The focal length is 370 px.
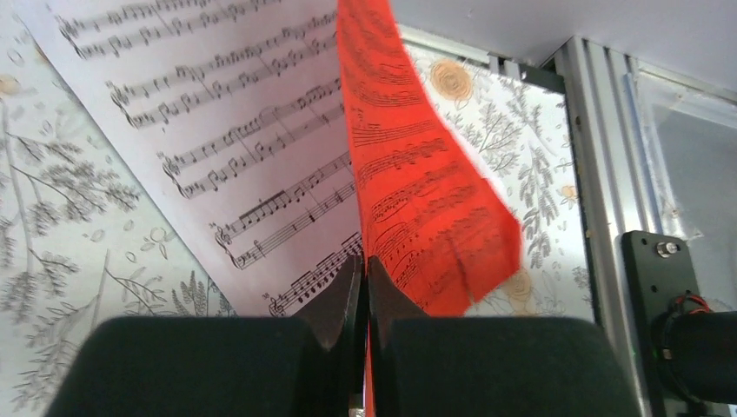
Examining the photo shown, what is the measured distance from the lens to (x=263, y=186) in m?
0.238

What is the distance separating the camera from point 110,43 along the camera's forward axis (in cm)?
23.2

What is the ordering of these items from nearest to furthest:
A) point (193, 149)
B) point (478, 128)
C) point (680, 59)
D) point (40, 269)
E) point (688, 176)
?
1. point (40, 269)
2. point (193, 149)
3. point (478, 128)
4. point (688, 176)
5. point (680, 59)

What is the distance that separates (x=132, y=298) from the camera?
0.197m

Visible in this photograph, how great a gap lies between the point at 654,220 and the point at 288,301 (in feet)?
1.112

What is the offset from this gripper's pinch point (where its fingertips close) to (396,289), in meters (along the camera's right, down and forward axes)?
(0.010, 0.003, -0.045)

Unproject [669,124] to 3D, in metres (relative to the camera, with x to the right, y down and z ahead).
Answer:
(0.320, -0.094, 0.395)

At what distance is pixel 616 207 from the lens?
0.336 m

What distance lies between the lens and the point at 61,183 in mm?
204

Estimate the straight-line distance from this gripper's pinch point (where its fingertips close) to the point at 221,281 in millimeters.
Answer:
105

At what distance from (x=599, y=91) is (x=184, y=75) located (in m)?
0.384

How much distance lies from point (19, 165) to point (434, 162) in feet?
0.808

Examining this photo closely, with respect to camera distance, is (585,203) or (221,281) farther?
(585,203)

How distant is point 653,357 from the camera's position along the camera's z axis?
282mm

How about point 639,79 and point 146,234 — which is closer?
point 146,234

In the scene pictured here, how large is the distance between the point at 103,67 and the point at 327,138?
14.3 cm

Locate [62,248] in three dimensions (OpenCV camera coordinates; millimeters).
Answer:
(-162, 19, 195)

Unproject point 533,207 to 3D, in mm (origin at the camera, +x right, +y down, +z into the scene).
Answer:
(133, -4, 305)

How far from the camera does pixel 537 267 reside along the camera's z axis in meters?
0.287

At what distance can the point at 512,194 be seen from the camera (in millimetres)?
302

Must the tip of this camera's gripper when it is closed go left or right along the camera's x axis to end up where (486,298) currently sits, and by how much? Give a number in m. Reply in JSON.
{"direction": "right", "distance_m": 0.084}

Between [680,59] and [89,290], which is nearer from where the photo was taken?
[89,290]

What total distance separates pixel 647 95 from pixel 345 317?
46.2 centimetres

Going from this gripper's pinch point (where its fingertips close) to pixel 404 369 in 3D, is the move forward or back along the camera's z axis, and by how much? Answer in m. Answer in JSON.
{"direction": "back", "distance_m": 0.117}

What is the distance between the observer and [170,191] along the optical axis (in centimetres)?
21.8

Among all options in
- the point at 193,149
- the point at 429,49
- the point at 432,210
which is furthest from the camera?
the point at 429,49

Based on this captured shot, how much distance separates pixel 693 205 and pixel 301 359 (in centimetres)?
46.5
